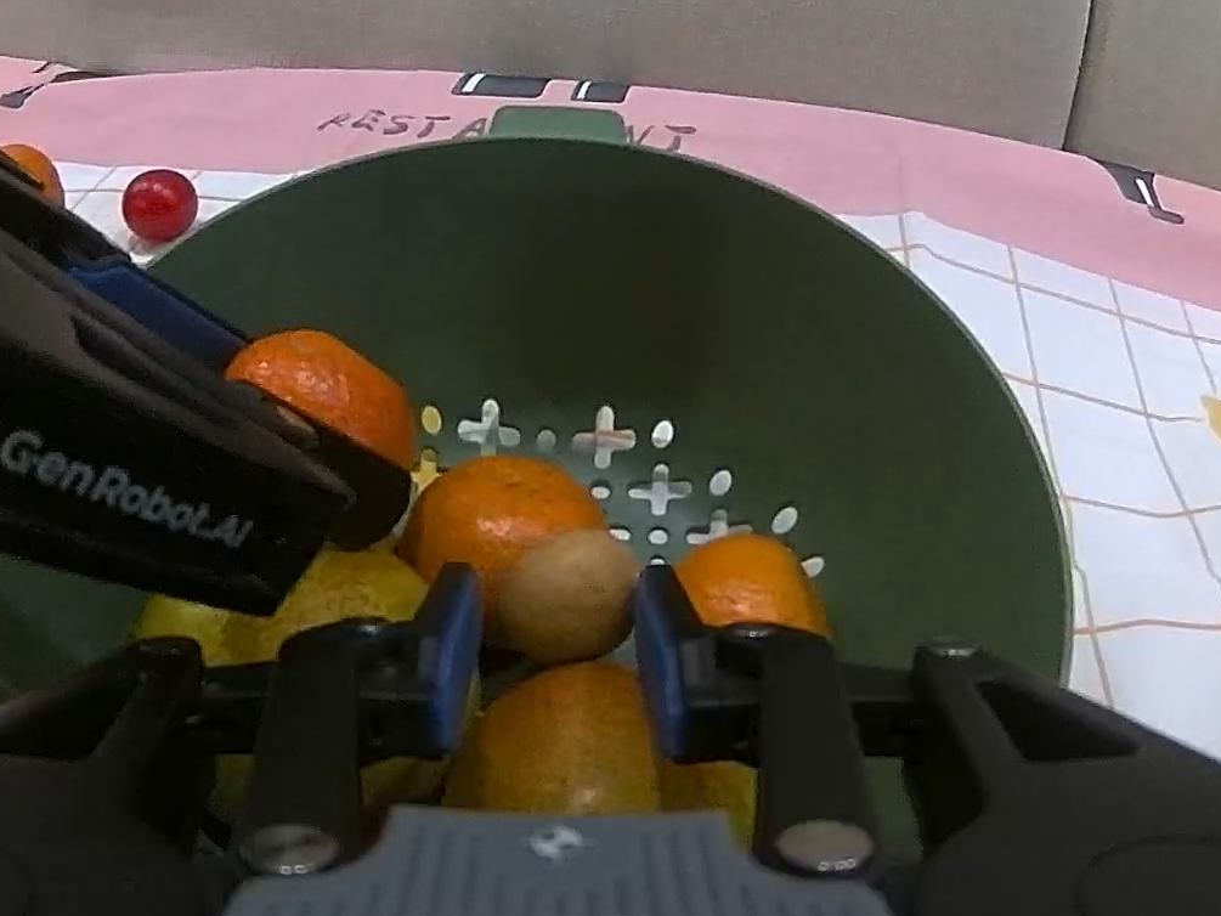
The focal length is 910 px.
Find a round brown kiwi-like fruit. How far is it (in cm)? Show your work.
Pixel: (563, 601)
Opposite edges: (555, 664), (579, 531)
Apparent size = √((579 − 555)² + (664 − 531)²) = 135 px
Real size ≈ 2.1 cm
Distance = focal length × real size / apparent size = 910 × 2.1 / 135 = 14.2 cm
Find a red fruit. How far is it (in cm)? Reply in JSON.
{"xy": [158, 207], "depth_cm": 31.7}
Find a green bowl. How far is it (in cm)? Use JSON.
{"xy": [657, 322], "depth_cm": 23.1}
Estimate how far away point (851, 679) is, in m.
0.090
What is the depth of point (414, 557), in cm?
19.1
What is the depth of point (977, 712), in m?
0.074
